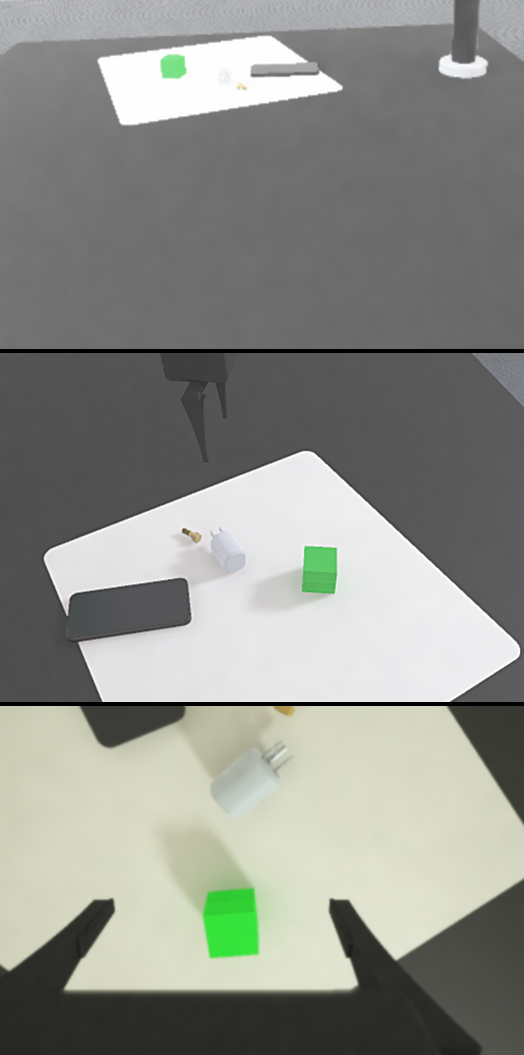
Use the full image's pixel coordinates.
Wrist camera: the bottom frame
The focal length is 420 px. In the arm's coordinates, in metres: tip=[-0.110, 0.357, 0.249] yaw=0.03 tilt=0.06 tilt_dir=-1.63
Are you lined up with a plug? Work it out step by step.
Plug: pixel (247, 781)
Where the gripper would land: (238, 788)
Gap right in the picture ≈ 0.005 m
Gap up in the picture ≈ 0.005 m
Picture right, in the arm's axes = (cos(yaw), sin(yaw)) = (cos(0.03), sin(0.03)) = (1.000, 0.030)
Picture up, in the arm's axes = (-sin(yaw), cos(yaw)) = (-0.030, 1.000)
Move = gap right * picture right + gap up * picture up = 0.005 * (1.000, 0.030) + 0.005 * (-0.030, 1.000) = (0.005, 0.005) m
Goal = tip + move = (-0.110, 0.357) + (0.005, 0.005) = (-0.105, 0.362) m
Length of the move = sqrt(0.005^2 + 0.005^2) = 0.007 m
Lined up (within 0.02 m)? 0.007 < 0.02, so yes
